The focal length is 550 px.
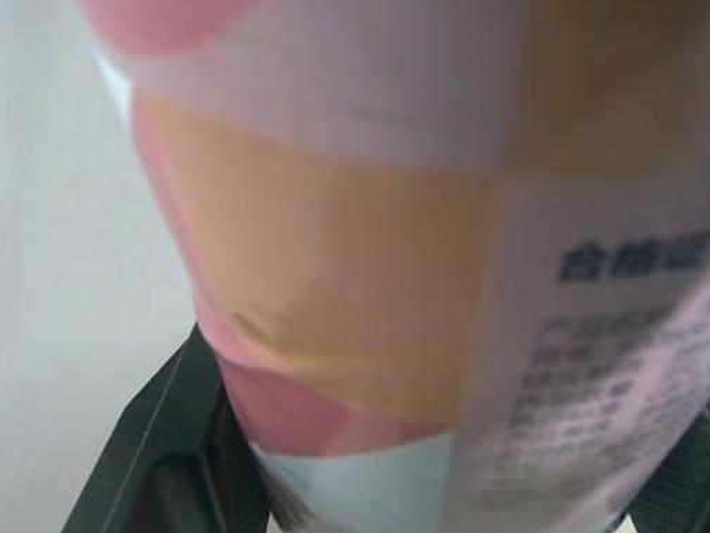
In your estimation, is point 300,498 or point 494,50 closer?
point 494,50

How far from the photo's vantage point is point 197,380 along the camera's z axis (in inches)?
2.59

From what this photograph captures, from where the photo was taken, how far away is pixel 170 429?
0.202 feet

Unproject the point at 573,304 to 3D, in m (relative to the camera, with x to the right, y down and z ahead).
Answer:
(0.019, 0.003, 0.046)

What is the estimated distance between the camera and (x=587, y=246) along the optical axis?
0.043 metres

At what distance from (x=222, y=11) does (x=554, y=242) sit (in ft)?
0.101

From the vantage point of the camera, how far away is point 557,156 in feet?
0.129

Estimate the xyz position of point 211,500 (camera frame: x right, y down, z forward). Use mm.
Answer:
(-16, 26, 62)

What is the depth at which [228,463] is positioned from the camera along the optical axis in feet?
0.208

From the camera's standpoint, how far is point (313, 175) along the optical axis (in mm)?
44

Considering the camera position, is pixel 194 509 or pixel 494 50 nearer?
pixel 494 50

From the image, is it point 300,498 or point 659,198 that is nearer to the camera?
point 659,198

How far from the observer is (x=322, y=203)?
0.146 feet

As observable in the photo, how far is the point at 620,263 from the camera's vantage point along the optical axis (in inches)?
1.72

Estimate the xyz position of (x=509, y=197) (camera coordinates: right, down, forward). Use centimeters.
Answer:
(1.2, -0.5, 4.1)

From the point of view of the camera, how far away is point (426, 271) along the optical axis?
45 mm

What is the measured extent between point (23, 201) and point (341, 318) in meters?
0.119

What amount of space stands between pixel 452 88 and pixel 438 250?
0.013 metres

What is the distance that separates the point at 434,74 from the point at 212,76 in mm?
18

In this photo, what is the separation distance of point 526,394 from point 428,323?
1.3 cm
